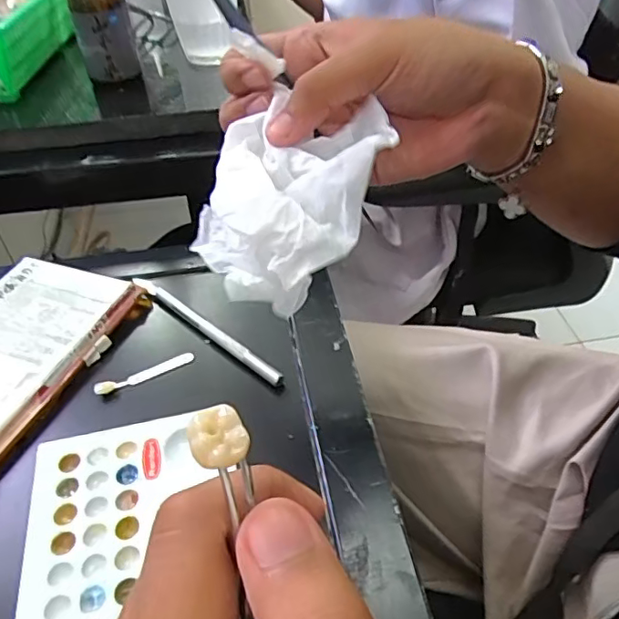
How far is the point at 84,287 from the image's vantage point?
35.6 centimetres

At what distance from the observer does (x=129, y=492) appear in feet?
0.834

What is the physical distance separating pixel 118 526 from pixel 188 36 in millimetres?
414

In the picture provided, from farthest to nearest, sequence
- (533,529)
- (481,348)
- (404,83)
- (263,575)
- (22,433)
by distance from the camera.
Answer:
(481,348) → (533,529) → (22,433) → (404,83) → (263,575)

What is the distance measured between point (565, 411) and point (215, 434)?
0.347 meters

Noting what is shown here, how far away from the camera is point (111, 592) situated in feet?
0.728

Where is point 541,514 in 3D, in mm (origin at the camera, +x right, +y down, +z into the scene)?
(156, 138, 365)

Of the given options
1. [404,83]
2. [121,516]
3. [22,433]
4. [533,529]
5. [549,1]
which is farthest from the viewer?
[549,1]

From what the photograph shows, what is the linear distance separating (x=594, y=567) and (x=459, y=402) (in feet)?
0.424

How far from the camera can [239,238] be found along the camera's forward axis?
20.5 centimetres

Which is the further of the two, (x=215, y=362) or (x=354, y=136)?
(x=215, y=362)

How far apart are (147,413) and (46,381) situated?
0.183ft

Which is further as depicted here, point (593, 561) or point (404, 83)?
point (593, 561)

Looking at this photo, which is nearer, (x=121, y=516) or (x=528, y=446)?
(x=121, y=516)

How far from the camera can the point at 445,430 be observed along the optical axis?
1.277 feet

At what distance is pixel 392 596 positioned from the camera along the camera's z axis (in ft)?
0.727

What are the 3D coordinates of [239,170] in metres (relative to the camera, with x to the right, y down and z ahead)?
(-0.029, -0.058, 0.232)

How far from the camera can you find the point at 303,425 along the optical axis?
0.321 m

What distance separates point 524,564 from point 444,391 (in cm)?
12.6

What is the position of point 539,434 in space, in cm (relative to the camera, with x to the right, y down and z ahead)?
(15.6, 8.5, 37.0)

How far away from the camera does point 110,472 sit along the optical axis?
0.262 meters

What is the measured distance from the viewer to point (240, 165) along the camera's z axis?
232 millimetres

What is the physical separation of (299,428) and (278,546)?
226 millimetres
